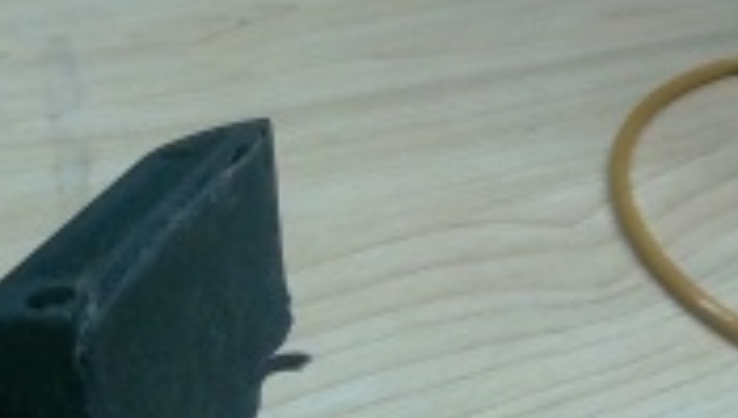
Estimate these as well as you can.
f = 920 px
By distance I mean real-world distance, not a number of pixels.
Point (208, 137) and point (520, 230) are 15.7 centimeters apart.
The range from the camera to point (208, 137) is 9.8 centimeters.
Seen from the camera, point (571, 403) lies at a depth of 19.5 centimeters.
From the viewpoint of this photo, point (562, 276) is 22.8 centimeters away.
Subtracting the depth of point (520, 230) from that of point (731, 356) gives -4.3 centimeters.
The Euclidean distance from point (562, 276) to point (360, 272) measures 5.1 centimeters.
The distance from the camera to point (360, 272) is 23.7 centimeters.
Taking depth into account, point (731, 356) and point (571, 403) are 4.0 centimeters apart.
